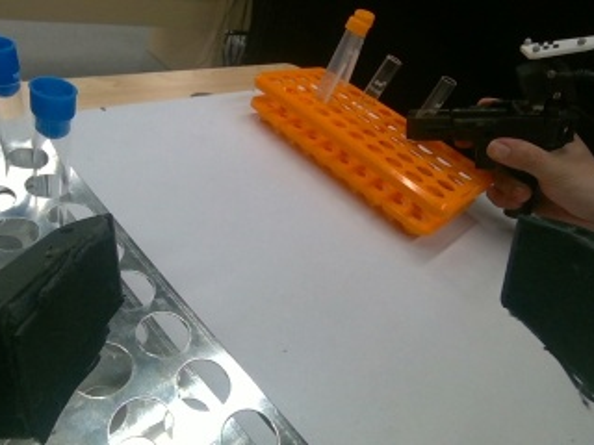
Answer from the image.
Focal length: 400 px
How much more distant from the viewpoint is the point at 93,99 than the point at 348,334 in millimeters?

146 mm

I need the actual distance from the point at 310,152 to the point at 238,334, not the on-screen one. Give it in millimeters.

227 mm

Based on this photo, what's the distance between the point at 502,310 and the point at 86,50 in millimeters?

2182 mm

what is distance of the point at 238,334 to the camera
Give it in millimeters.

234 mm

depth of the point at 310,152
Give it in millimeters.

410 mm

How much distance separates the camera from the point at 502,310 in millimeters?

339 mm

